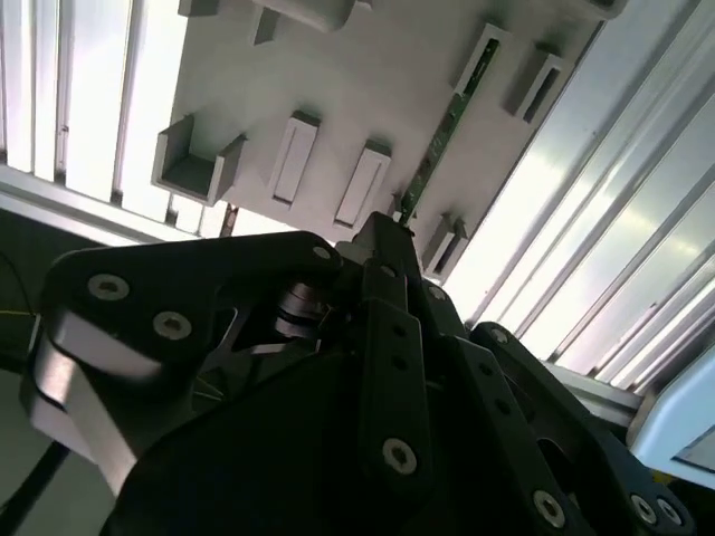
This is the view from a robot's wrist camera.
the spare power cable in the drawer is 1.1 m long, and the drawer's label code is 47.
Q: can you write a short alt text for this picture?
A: a black robotic gripper reaches toward a thin green strip at a grey plate with slotted holders.
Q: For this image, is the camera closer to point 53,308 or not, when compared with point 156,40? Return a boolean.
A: True
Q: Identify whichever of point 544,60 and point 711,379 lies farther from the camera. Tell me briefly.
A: It would be point 711,379.
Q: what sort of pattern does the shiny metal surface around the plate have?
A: it has long parallel grooves running across it.
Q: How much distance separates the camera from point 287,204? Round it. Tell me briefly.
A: It's about 29 centimeters away.
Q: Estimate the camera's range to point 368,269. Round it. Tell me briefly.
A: That's 12 centimeters.
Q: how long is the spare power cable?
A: 1.1 m long
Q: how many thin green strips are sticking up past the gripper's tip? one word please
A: one
